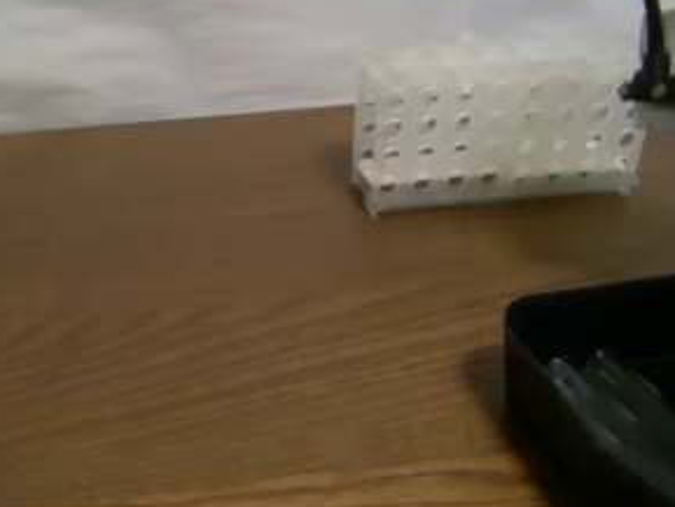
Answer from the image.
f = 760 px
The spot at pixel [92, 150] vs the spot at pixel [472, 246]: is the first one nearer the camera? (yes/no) No.
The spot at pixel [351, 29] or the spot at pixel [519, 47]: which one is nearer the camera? It's the spot at pixel [519, 47].
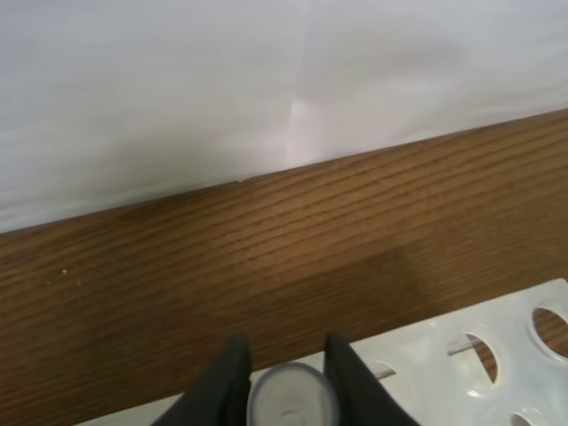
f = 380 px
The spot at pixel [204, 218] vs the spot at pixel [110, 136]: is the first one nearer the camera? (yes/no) No.
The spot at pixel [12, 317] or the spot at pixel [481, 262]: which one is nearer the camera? It's the spot at pixel [12, 317].
